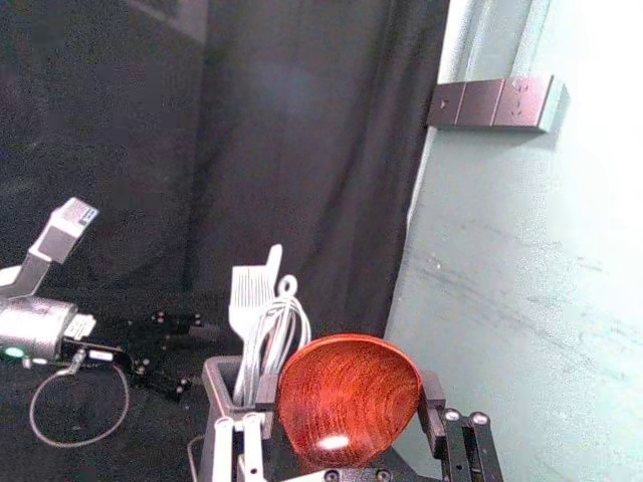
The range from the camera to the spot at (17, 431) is 16.7 inches.
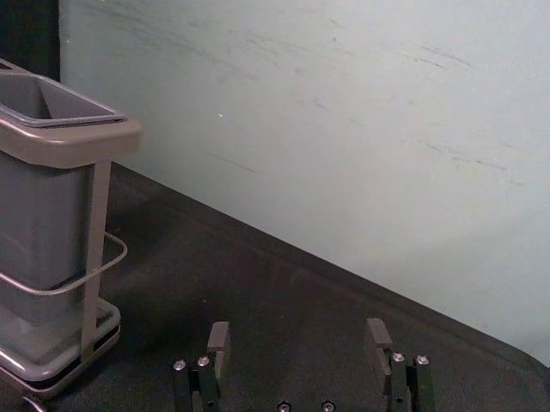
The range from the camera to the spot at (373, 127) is 26.1 inches.
